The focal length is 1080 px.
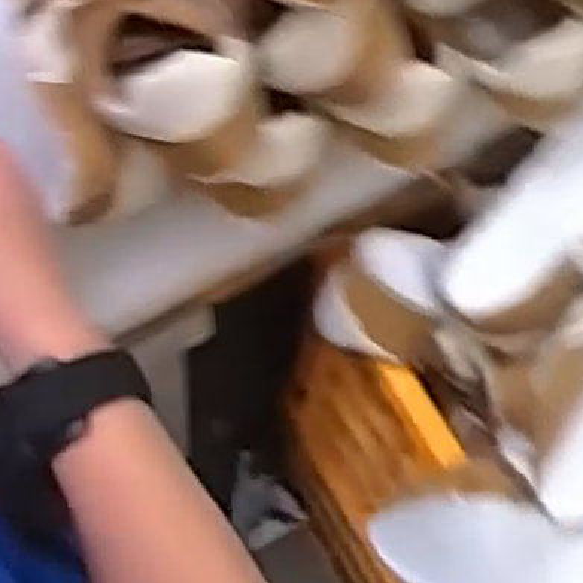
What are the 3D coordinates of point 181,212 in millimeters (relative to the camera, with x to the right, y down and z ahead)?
(-69, -50, 668)

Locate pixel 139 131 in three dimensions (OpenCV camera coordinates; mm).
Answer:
(-83, -87, 580)

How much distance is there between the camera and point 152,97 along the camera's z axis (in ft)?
1.86

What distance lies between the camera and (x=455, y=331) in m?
0.76

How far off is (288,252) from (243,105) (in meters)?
0.16

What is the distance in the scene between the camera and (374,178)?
2.325 ft

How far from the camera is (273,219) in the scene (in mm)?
681

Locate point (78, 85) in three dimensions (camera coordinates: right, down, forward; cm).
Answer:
(-12.4, -12.0, 61.7)

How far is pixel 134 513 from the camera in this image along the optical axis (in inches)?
15.56

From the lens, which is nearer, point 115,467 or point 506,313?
point 115,467

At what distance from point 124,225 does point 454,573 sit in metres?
0.31

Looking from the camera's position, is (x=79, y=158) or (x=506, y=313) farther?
(x=506, y=313)

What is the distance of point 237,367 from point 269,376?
0.138 ft

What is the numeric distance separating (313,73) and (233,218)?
11.5 cm

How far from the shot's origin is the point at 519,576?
681mm

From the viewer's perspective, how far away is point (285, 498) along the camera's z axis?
4.539 feet

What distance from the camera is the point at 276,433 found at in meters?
1.39

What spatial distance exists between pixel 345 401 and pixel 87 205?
0.42 metres

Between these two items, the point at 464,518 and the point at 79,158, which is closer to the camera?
the point at 79,158

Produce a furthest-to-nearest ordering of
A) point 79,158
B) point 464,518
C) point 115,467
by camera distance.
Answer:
1. point 464,518
2. point 79,158
3. point 115,467

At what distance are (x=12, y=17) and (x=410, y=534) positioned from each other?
41.8 centimetres

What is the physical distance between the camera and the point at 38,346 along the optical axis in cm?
43.7

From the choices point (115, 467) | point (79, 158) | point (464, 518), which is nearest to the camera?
point (115, 467)
